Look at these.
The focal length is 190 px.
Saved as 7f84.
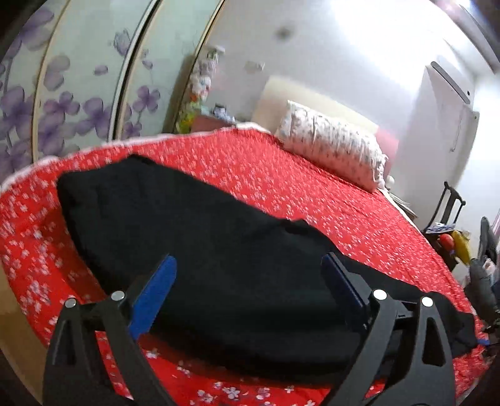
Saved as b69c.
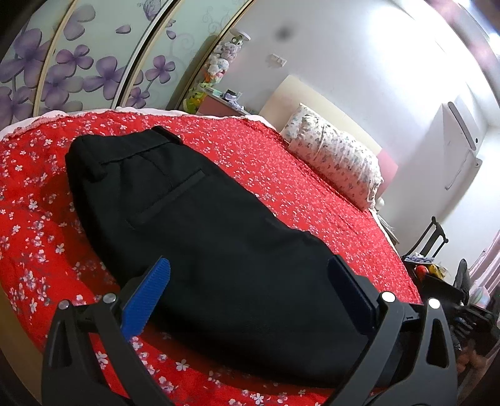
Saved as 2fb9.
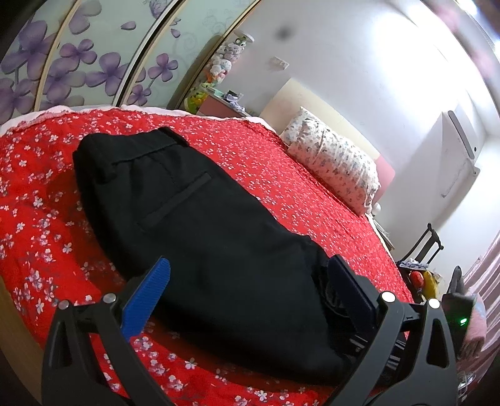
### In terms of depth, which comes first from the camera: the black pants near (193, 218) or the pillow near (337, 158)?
The closer one is the black pants.

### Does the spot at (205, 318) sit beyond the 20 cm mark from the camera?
no

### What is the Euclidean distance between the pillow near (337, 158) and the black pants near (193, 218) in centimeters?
About 115.6 cm, straight-line.

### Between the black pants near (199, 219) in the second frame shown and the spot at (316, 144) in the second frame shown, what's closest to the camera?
Closer: the black pants near (199, 219) in the second frame shown

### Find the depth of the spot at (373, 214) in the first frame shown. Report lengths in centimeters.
Maybe 69.9 cm.

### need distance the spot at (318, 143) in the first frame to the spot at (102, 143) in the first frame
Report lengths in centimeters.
Estimated: 164.7 cm.

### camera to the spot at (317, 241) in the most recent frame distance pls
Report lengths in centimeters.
Approximately 43.5 cm.

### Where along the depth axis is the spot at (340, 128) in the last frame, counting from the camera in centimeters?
Looks like 161.2 cm.

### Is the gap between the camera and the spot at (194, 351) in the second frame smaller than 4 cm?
no

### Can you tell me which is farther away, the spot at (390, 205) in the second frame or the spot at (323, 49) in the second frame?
The spot at (390, 205) in the second frame is farther.

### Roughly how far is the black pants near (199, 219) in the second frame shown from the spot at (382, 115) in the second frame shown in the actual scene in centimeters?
roughly 217.0 cm

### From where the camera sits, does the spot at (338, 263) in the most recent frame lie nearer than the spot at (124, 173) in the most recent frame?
yes

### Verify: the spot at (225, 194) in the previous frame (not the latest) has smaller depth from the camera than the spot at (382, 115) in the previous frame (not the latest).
yes

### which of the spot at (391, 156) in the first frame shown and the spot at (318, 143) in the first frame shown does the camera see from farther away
The spot at (391, 156) in the first frame shown is more distant.

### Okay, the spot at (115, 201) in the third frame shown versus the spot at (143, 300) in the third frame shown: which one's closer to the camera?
The closer one is the spot at (143, 300) in the third frame shown.

